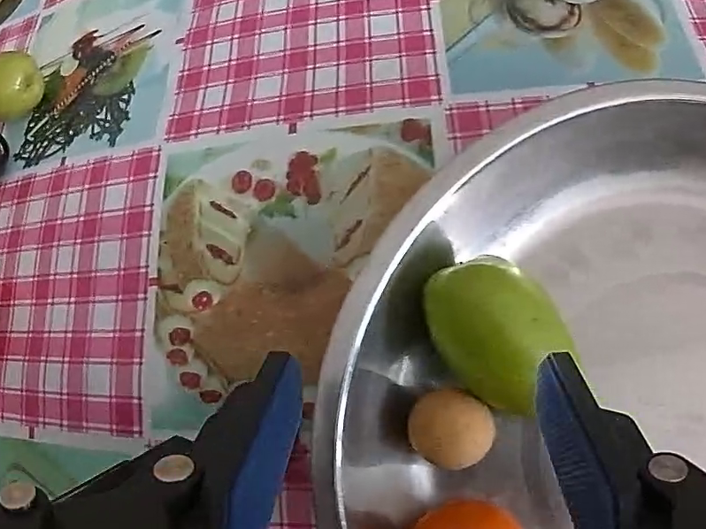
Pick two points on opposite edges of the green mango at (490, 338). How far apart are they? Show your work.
Real span ~ 3.5 cm
Edge pixels: (450, 367), (550, 297)
Apparent span = sqrt((550 - 450)**2 + (367 - 297)**2) = 122 px
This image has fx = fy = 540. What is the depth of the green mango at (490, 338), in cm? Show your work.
Depth = focal length * real span / apparent span = 540 * 3.5 / 122 = 15.5 cm
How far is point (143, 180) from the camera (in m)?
0.217
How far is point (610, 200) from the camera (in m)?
0.189
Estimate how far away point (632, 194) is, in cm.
18.9
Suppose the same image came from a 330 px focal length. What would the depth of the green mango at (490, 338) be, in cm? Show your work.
Depth = focal length * real span / apparent span = 330 * 3.5 / 122 = 9.5 cm
